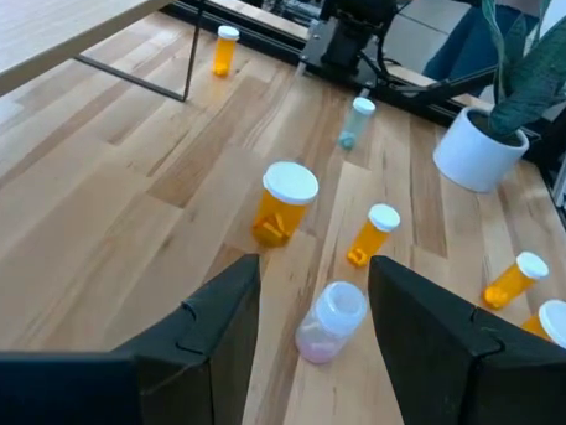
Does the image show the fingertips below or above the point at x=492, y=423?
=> above
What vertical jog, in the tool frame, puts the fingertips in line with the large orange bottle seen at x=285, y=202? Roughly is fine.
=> 2in down
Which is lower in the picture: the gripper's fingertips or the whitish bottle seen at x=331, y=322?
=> the whitish bottle seen at x=331, y=322
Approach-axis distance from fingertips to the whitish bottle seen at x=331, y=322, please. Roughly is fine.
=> ~5in
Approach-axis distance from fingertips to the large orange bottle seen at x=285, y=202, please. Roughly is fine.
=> ~8in
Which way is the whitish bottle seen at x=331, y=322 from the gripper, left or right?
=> right
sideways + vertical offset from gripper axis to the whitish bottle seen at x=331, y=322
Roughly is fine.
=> 1in right; 4in down
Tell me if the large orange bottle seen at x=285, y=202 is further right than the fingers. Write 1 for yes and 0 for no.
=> 0
